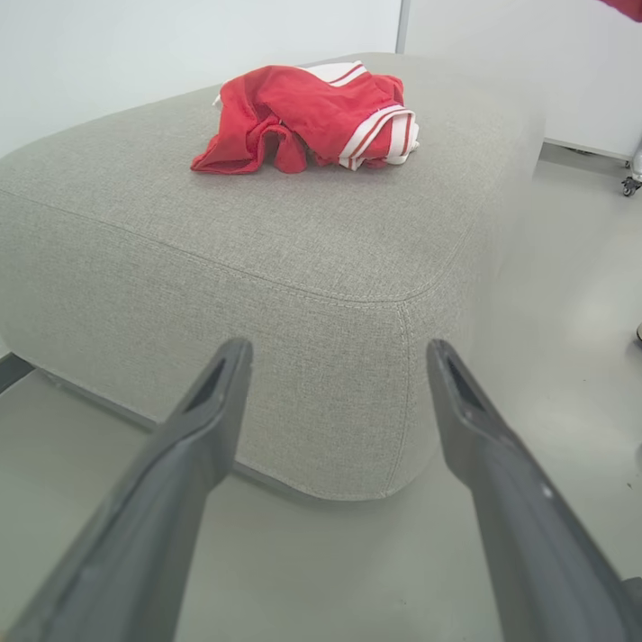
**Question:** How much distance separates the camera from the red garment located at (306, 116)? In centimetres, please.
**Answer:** Roughly 39 cm.

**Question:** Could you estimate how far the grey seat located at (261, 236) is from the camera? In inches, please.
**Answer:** 14 in.

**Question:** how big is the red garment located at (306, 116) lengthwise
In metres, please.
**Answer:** My estimate is 0.18 m.

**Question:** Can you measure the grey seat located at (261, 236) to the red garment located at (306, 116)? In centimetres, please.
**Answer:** Somewhere around 12 cm.

